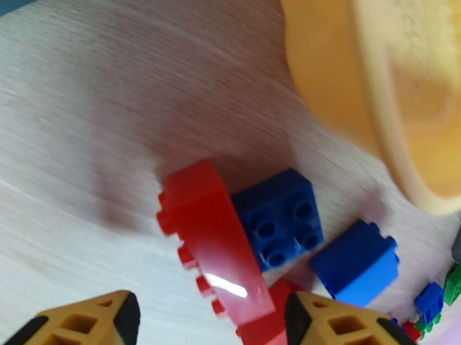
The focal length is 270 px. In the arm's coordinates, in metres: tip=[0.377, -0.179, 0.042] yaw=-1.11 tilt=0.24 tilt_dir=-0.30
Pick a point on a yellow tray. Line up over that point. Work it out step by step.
Yellow tray: at (375, 41)
Going straight down, the gripper lands at: (215, 300)
Error right in the image ≈ 0.021 m
Error up in the image ≈ 0.085 m
Image right, in the arm's axes = (cos(yaw), sin(yaw)) = (cos(-1.11), sin(-1.11)) = (0.445, -0.896)
Image up, in the arm's axes = (-sin(yaw), cos(yaw)) = (0.896, 0.445)
Move = error right · image right + error up · image up = 0.021 · (0.445, -0.896) + 0.085 · (0.896, 0.445) = (0.086, 0.019) m
Goal = tip + move = (0.377, -0.179) + (0.086, 0.019) = (0.463, -0.160) m
Distance to move = √(0.086² + 0.019²) = 0.088 m
Already lined up (within 0.02 m)? 0.088 ≥ 0.02, so no
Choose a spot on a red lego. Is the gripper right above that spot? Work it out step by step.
Red lego: at (197, 211)
Going straight down, the gripper lands at: (215, 300)
Error right in the image ≈ -0.005 m
Error up in the image ≈ 0.038 m
Image right, in the arm's axes = (cos(yaw), sin(yaw)) = (cos(-1.11), sin(-1.11)) = (0.445, -0.896)
Image up, in the arm's axes = (-sin(yaw), cos(yaw)) = (0.896, 0.445)
Move = error right · image right + error up · image up = -0.005 · (0.445, -0.896) + 0.038 · (0.896, 0.445) = (0.032, 0.021) m
Goal = tip + move = (0.377, -0.179) + (0.032, 0.021) = (0.409, -0.158) m
Distance to move = √(0.032² + 0.021²) = 0.038 m
Lined up (within 0.02 m)? 0.038 ≥ 0.02, so no
